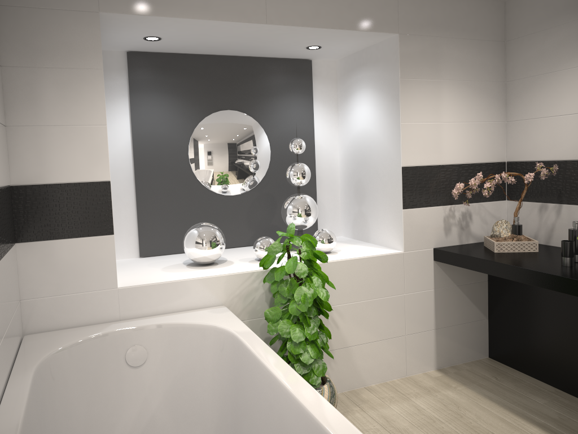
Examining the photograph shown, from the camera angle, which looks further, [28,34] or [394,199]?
[394,199]

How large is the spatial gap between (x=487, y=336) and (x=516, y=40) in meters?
2.08

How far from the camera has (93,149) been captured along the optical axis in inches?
99.3

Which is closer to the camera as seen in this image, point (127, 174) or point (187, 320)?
point (187, 320)

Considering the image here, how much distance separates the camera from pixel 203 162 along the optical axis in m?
3.54

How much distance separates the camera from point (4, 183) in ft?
7.19

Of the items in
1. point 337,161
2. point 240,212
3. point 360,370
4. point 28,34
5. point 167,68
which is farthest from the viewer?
point 337,161

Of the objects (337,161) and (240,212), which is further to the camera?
(337,161)

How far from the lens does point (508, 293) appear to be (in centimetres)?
340

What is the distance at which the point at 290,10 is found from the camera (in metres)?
2.89

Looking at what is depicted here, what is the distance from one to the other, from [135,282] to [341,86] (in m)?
2.18

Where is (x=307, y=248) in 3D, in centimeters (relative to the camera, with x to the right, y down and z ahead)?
(10, 26, 271)

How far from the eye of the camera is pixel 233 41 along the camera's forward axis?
3.20m

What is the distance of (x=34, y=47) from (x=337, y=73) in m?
2.25

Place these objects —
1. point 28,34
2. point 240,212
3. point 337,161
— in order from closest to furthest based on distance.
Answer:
point 28,34
point 240,212
point 337,161

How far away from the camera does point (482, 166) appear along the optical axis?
350cm

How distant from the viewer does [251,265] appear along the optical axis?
304 centimetres

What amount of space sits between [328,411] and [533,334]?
2223mm

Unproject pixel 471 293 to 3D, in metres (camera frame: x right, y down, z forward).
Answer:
(1.28, 0.65, 3.52)

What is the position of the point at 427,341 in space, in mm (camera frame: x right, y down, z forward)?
(941, 953, 3396)

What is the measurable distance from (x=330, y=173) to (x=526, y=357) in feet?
6.21

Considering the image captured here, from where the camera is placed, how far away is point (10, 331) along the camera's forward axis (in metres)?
2.07

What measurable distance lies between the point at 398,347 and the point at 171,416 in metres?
1.54
